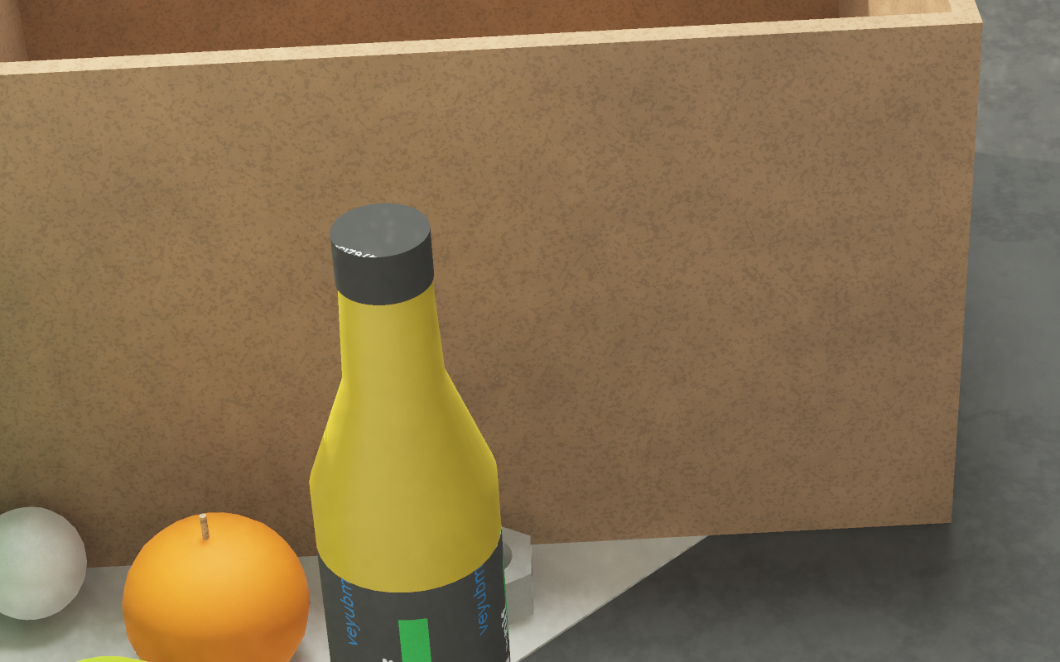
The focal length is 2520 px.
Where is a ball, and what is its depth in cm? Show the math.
Location: (38, 563)
Endpoints: (43, 508), (43, 617)
Span in the image = 617 - 508 = 109 px
Physical span ≈ 4.1 cm
Depth = focal length × physical span / span in the image = 2520 × 4.1 / 109 = 94.8 cm
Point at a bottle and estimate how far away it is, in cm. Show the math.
Location: (402, 467)
Endpoints: (322, 441), (479, 430)
Span in the image = √((479 - 322)² + (441 - 430)²) = 157 px
Physical span ≈ 4.9 cm
Depth = focal length × physical span / span in the image = 2520 × 4.9 / 157 = 78.6 cm
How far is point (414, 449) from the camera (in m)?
0.771
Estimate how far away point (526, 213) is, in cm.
89.9
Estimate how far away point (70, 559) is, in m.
0.946
